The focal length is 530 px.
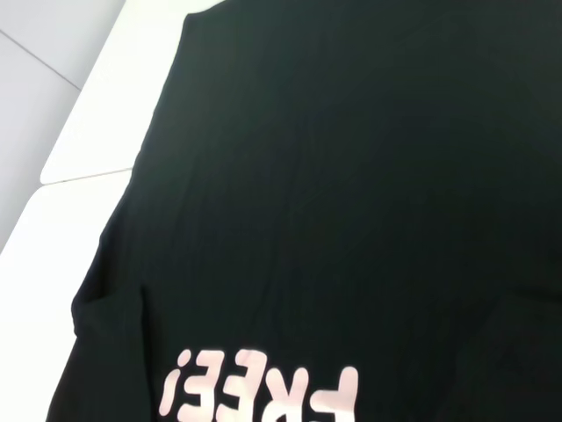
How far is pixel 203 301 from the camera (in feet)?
1.44

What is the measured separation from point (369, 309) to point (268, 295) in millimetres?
88

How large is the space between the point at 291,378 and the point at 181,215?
0.22 meters

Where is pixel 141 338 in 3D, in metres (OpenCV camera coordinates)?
(-0.124, 0.108, 0.459)

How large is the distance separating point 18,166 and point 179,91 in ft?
1.10

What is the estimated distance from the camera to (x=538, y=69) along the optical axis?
0.35 meters

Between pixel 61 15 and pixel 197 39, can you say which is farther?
pixel 61 15

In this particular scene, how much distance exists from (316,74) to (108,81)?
44.3 cm

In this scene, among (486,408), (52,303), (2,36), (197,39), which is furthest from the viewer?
(2,36)

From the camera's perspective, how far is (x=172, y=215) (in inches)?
20.72

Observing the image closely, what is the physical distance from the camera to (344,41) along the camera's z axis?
1.615 ft

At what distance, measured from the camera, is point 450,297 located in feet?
1.01

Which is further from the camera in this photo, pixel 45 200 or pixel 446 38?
pixel 45 200

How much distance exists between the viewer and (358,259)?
0.36m

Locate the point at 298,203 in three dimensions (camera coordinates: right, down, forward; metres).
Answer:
(0.009, -0.007, 0.425)

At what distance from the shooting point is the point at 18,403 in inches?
20.96

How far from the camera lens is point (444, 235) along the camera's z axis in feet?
1.09

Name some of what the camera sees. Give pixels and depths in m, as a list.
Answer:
- shirt (351, 176): 0.404 m
